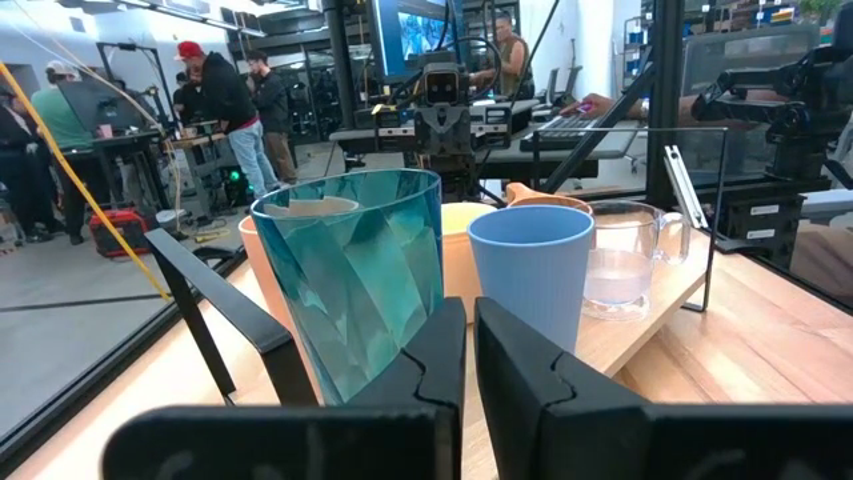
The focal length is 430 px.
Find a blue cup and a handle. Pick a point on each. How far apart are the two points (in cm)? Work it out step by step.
Blue cup: at (528, 282), depth ≈ 26.0 cm
Handle: at (673, 218), depth ≈ 34.8 cm
Gap across the image ≈ 14.5 cm
Depth gap = 34.8 - 26.0 = 8.8 cm
Distance = √(gap across the image² + depth gap²) = √(14.5² + 8.8²) = 17.0 cm
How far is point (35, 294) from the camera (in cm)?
310.6
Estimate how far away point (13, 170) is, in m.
3.684
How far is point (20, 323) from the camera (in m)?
2.660
